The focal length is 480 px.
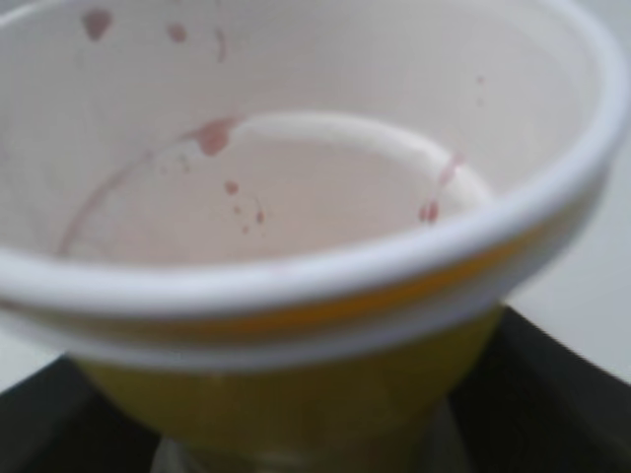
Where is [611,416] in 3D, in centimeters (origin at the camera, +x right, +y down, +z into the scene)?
(4.0, 2.7, 6.6)

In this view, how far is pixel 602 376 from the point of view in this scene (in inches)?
3.11

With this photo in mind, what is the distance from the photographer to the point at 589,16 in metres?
0.240

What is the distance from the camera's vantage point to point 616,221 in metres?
0.141

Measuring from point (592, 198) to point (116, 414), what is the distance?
0.462ft

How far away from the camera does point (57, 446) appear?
2.37 inches

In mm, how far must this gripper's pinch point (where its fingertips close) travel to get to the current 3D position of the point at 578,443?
66

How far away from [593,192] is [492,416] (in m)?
0.089

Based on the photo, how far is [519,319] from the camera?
0.321ft

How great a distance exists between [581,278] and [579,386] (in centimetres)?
6.1

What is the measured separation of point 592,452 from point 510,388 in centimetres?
2.4

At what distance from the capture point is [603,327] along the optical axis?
117 mm

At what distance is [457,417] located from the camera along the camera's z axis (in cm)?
10.2

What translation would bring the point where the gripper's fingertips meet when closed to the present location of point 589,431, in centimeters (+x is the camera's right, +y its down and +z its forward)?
(3.7, 0.2, -5.8)

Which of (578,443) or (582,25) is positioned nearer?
(578,443)

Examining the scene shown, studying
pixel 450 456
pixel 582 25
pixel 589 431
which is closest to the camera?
pixel 589 431

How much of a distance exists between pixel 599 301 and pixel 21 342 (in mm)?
146

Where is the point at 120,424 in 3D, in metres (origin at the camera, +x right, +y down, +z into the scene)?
(-0.033, 0.034, 0.082)

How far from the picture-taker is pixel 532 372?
80mm

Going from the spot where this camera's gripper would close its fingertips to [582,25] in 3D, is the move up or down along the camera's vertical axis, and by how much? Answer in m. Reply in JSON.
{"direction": "up", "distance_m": 0.118}

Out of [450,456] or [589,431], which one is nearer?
[589,431]

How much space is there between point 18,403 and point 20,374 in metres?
0.055

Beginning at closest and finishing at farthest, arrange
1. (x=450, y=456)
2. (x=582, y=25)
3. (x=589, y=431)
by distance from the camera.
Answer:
(x=589, y=431)
(x=450, y=456)
(x=582, y=25)

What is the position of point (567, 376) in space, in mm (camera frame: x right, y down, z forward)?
(40, 25, 78)

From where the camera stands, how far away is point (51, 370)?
80mm
